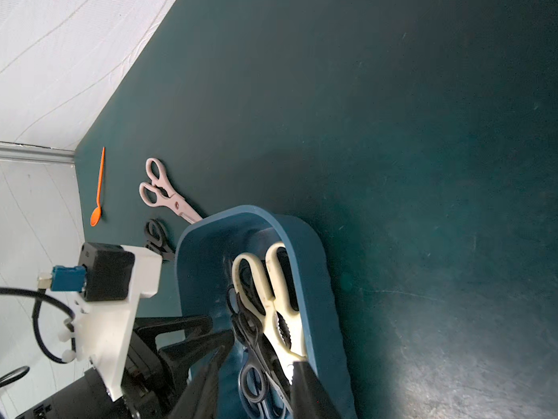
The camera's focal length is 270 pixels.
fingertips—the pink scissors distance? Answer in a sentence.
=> The fingertips are 333 mm from the pink scissors.
